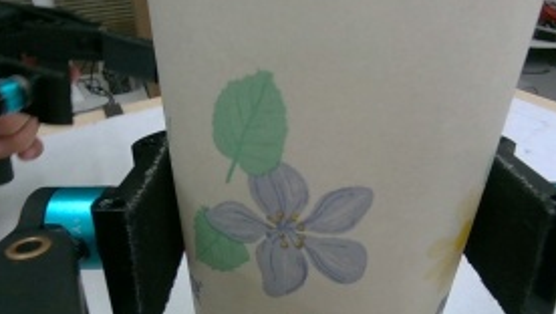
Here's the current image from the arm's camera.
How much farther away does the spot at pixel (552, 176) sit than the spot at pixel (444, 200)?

Along the optical axis, the spot at pixel (552, 176) is offset behind the spot at pixel (444, 200) by 255 millimeters.

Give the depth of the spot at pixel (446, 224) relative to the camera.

In camera coordinates, the spot at pixel (446, 224) has a depth of 77 millimeters.

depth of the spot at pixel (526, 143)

In this image, the depth of the spot at pixel (526, 143) is roughly 376 millimeters.

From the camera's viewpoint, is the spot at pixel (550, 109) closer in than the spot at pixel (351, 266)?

No

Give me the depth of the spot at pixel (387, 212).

In camera coordinates, the spot at pixel (387, 212) has a depth of 71 millimeters.

